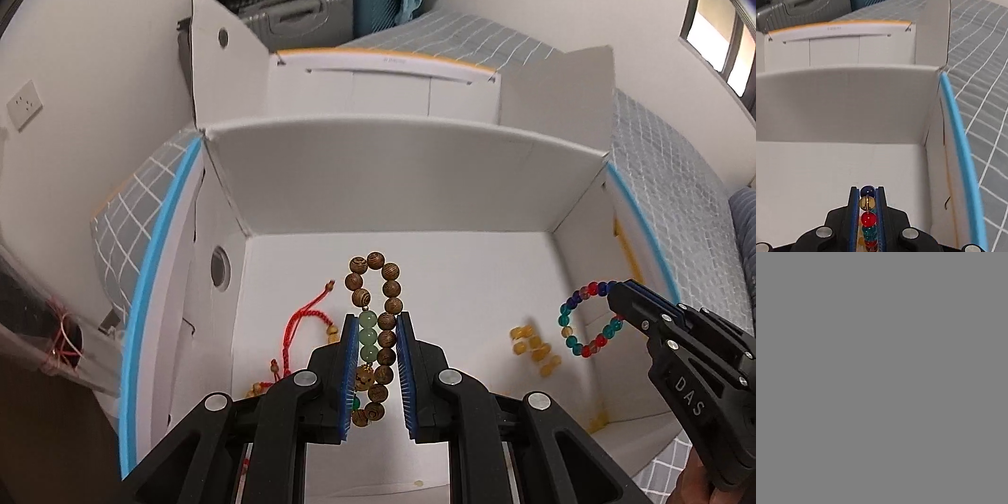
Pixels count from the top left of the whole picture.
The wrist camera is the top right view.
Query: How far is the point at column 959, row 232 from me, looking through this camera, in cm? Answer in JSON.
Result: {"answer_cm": 11.2}
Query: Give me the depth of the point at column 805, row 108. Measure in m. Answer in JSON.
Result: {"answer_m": 0.228}
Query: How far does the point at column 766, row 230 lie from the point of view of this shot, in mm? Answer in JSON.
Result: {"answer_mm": 189}
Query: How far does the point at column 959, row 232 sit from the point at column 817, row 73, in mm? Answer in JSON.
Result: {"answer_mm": 187}
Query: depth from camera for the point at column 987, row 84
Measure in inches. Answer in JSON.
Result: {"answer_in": 15.6}
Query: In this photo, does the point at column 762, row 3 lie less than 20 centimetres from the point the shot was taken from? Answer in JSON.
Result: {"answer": false}
